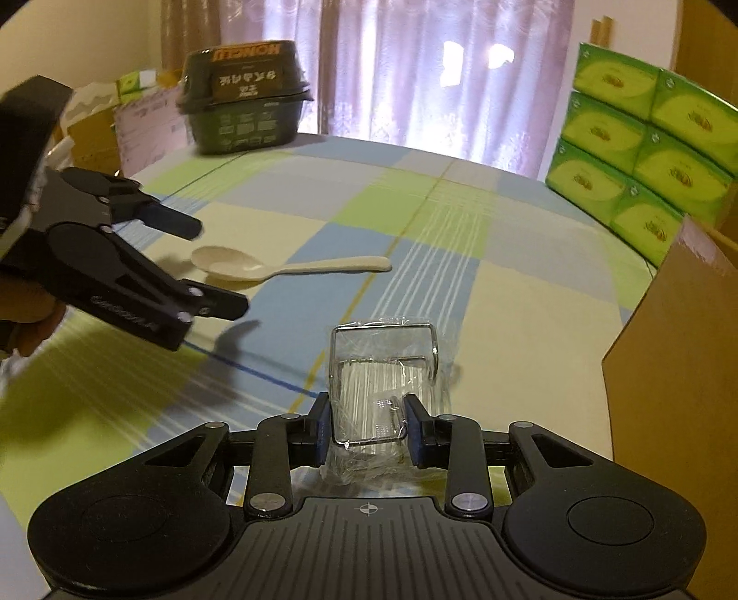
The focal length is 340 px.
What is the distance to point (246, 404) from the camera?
0.181 m

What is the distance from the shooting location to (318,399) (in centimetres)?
12.9

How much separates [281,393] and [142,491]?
137 mm

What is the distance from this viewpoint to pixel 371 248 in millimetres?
293

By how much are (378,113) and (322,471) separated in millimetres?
1431

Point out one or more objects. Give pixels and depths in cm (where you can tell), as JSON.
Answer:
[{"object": "spoon", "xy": [258, 270], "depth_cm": 26.0}, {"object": "cardboard box wall", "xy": [678, 346]}]

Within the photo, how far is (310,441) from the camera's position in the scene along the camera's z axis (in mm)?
93

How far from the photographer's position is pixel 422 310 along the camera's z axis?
0.798 feet

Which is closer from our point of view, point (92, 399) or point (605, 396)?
point (92, 399)

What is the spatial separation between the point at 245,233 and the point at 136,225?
145 mm

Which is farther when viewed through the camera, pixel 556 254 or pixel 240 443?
pixel 556 254

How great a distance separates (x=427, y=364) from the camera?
152mm

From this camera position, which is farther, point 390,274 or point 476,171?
point 476,171

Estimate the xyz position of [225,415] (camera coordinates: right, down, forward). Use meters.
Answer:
(-0.078, 0.053, 0.175)

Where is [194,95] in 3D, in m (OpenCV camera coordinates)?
(-0.247, -0.319, 0.371)

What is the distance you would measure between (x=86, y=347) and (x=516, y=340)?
1.039ft

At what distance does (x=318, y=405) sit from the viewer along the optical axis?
0.122 metres

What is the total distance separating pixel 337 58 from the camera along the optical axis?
42.01 inches
